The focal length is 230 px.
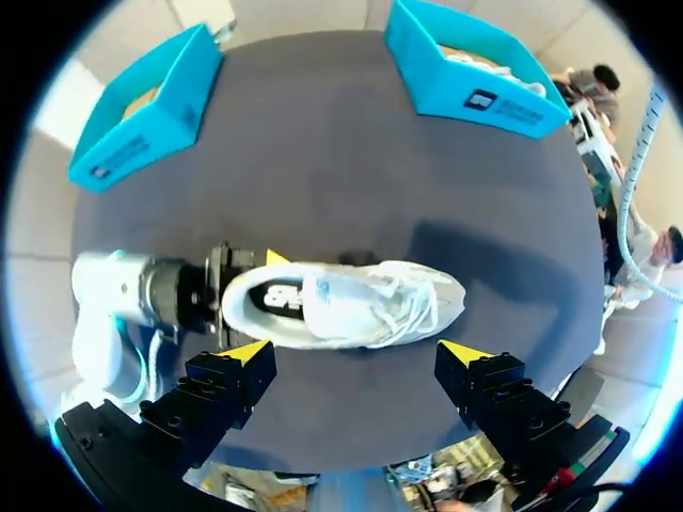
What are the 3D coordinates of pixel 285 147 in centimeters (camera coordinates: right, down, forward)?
(-11.0, -17.9, 30.6)

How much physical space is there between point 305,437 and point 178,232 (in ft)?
1.313

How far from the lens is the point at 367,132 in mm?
320

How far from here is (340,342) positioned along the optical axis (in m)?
0.205

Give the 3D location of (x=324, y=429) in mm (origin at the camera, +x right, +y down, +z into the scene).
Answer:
(-51, 271, 289)

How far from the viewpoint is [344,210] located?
310 millimetres

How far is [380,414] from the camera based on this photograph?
0.300m

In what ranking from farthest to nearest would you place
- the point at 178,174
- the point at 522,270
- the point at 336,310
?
the point at 522,270 > the point at 178,174 > the point at 336,310

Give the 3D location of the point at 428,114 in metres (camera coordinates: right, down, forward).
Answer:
(0.132, -0.270, 0.331)

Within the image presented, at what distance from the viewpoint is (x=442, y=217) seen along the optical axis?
32.6 cm

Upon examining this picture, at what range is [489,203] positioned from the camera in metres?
0.337

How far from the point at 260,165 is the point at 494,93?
41.0 centimetres

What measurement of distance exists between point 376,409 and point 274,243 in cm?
29.5

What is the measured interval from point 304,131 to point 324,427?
1.566ft

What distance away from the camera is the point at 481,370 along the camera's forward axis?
72 millimetres

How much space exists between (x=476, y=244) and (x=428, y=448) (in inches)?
15.38

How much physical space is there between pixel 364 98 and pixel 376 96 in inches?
0.93

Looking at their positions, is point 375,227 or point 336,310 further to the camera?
point 375,227

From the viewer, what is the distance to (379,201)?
0.316 meters

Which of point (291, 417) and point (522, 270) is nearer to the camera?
point (291, 417)

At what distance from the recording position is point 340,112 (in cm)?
31.8

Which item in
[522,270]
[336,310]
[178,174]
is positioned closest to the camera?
[336,310]
